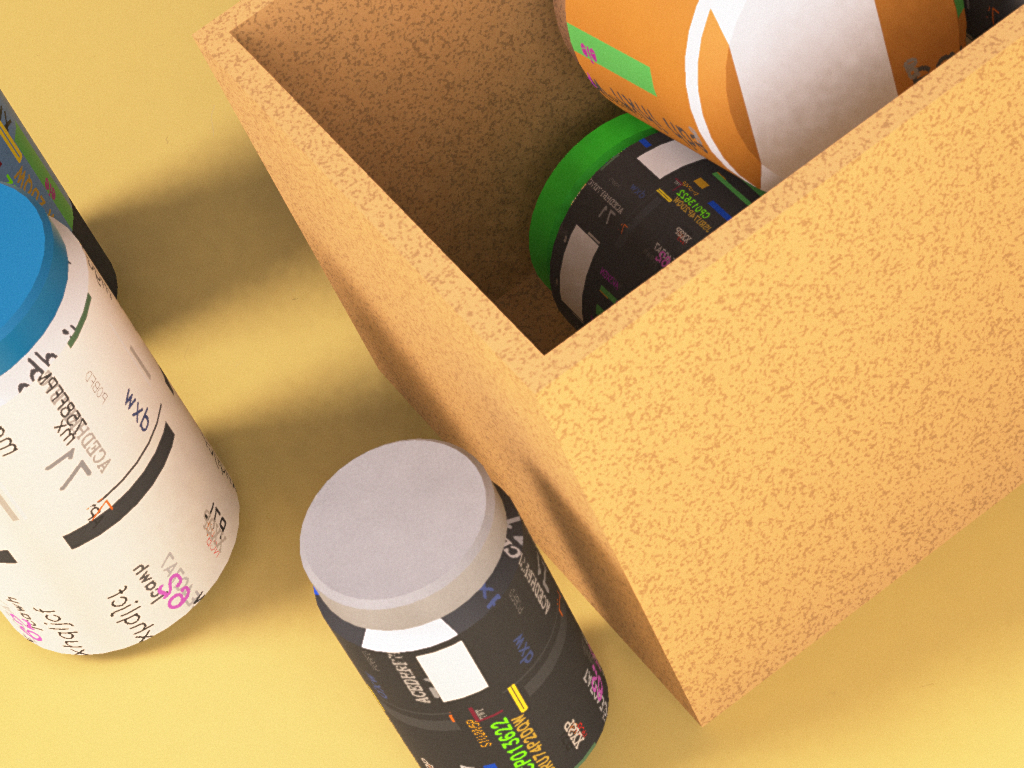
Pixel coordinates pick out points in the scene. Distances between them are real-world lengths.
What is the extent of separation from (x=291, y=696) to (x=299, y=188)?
16.6 centimetres

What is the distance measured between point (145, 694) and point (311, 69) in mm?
214

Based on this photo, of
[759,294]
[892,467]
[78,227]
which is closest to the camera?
[759,294]

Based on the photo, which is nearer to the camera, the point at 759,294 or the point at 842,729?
the point at 759,294

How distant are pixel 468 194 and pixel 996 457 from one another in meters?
0.205

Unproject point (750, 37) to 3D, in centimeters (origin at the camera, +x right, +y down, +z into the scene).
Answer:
(6.8, -9.8, 87.0)

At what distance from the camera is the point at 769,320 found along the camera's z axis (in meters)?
0.841

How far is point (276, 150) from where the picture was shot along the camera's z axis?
938 mm

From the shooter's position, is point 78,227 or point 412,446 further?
point 78,227

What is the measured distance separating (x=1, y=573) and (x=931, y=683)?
29.9 cm

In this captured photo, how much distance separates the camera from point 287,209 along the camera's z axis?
44.35 inches

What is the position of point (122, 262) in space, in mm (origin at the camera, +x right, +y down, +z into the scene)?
(-144, -45, 1137)

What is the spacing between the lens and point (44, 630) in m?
1.011

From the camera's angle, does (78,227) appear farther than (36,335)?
Yes

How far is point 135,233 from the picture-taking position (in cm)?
114.4

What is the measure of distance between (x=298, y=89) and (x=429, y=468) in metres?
0.149

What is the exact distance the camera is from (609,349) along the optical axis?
81.3 cm

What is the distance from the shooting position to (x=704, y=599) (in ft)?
2.943

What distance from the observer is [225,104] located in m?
1.172

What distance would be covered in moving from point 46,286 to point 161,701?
0.158 metres

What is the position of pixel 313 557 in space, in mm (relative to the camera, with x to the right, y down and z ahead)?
(-56, 49, 871)

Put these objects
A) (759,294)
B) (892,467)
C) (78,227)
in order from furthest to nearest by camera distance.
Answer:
(78,227) → (892,467) → (759,294)

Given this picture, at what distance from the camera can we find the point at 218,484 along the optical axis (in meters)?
1.021
